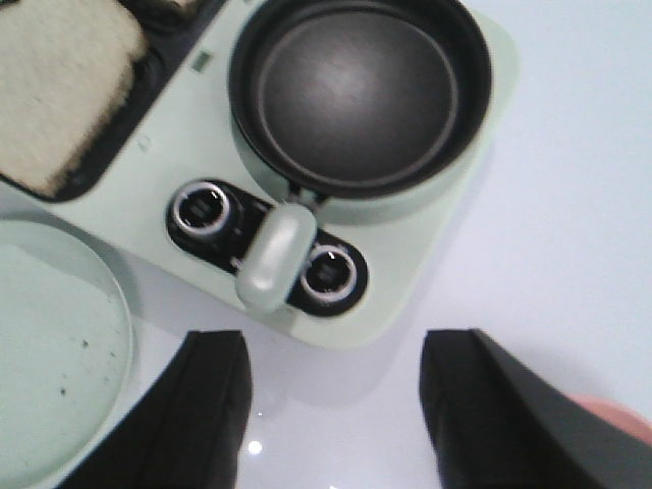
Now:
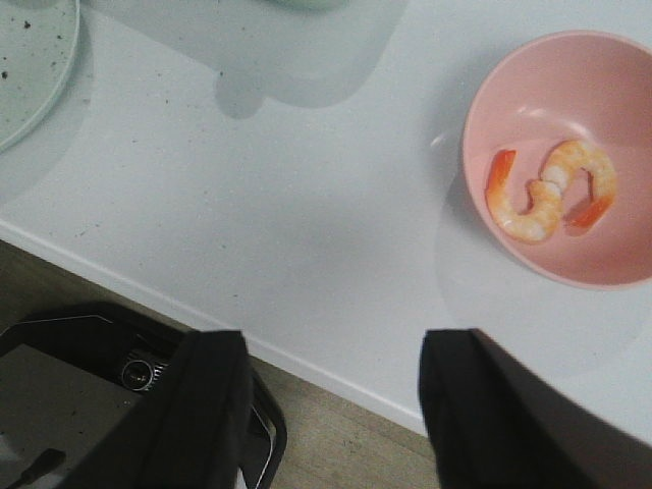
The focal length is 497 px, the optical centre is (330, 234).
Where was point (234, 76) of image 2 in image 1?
[265, 380]
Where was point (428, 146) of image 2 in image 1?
hidden
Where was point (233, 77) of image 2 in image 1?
[264, 381]
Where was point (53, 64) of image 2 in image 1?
[106, 380]
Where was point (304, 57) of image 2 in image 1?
[326, 359]
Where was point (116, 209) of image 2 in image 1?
out of view
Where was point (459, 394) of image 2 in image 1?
on the gripper
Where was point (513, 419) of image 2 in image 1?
on the gripper
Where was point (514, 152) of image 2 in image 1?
out of view
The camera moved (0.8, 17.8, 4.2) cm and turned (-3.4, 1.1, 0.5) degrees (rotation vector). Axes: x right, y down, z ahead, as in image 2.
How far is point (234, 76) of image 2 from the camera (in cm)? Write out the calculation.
Same point in image 1: (265, 380)
Lens distortion: small
Without the rotation = (265, 380) rotated by (3.4, -1.1, -0.5) degrees = (257, 349)
Shift in y = 349 − 76 = 273 px
Pixels from centre = 349 − 234 = 115 px
Depth = (focal length × move down − pixels from centre × move ahead) ÷ shift = (497 × 17.8 − 115 × 4.2) ÷ 273 = (8846.6 − 483) ÷ 273 = 8363.6 ÷ 273 = 30.6 cm
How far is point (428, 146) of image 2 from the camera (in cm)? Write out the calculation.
Same point in image 1: hidden, so can't triangulate
Depth ≈ 31.0 cm
